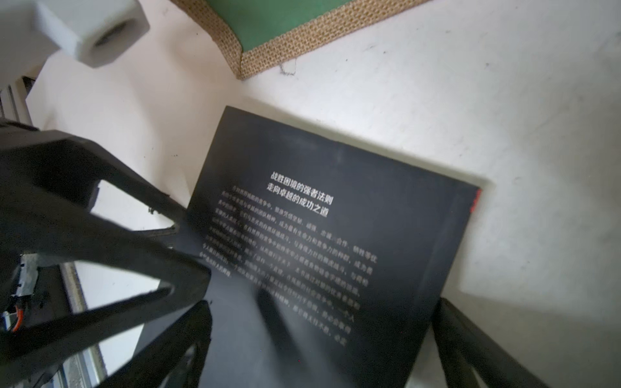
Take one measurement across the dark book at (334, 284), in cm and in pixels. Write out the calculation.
Actual size: about 15.0 cm
Edges: (180, 235), (431, 315)
Apparent size = sqrt((431 - 180)^2 + (315 - 235)^2) = 263 px
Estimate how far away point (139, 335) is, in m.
0.165
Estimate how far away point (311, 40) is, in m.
0.137
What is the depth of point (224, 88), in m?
0.164
